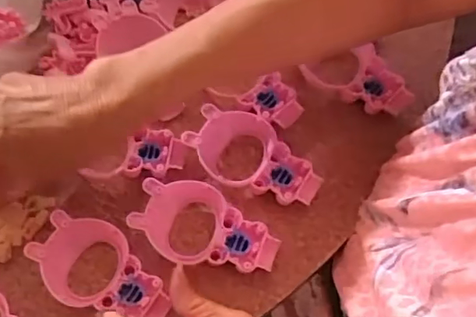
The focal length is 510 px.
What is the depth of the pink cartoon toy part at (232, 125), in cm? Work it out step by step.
Edge pixels: (201, 112), (315, 195)
Actual size ≈ 10.6 cm
Apparent size = √((315 - 201)² + (195 - 112)²) = 141 px
Distance from the camera = focal length · actual size / apparent size = 510 · 10.6 / 141 = 38.3 cm
